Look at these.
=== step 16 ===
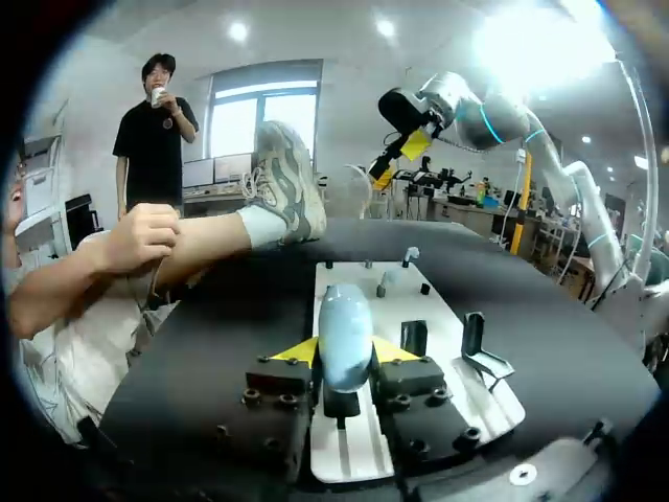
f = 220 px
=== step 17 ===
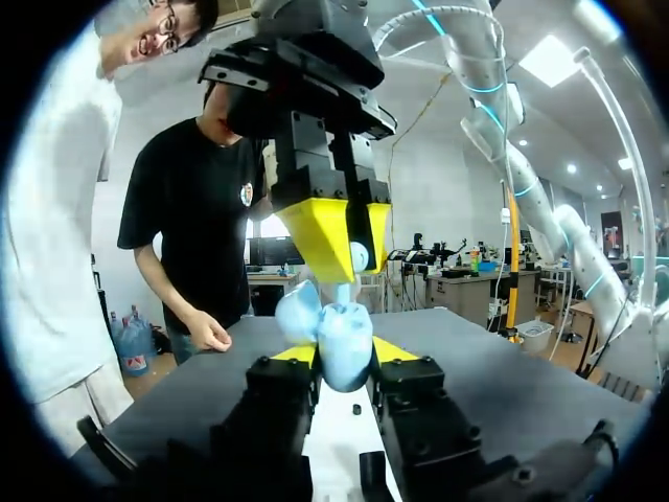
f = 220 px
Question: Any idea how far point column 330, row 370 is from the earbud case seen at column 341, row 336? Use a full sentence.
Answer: The earbud case seen at column 341, row 336 lies at a distance from point column 330, row 370 of about 20 millimeters.

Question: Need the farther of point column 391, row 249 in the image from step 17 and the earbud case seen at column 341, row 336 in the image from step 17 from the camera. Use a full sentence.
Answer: Between point column 391, row 249 in the image from step 17 and the earbud case seen at column 341, row 336 in the image from step 17, the more distant from the lens is point column 391, row 249 in the image from step 17.

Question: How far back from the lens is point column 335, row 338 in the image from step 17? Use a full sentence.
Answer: The distance between the camera and point column 335, row 338 in the image from step 17 comes out to 93 millimeters.

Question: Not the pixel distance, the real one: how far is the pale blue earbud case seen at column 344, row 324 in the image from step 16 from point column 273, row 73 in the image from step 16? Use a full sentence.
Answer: From the pale blue earbud case seen at column 344, row 324 in the image from step 16 to point column 273, row 73 in the image from step 16 it is 3261 millimeters.

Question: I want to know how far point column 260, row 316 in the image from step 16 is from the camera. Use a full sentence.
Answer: In camera coordinates, point column 260, row 316 in the image from step 16 has a depth of 222 millimeters.

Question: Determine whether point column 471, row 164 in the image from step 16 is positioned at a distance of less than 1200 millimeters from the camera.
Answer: no

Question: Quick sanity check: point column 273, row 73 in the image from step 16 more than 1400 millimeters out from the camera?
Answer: yes

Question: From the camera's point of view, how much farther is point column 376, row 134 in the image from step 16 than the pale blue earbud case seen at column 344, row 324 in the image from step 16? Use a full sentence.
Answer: The additional distance from the camera to point column 376, row 134 in the image from step 16, beyond the pale blue earbud case seen at column 344, row 324 in the image from step 16, is 2340 millimeters.

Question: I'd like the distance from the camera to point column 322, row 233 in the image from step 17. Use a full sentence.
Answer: Point column 322, row 233 in the image from step 17 has a depth from the camera of 82 millimeters.

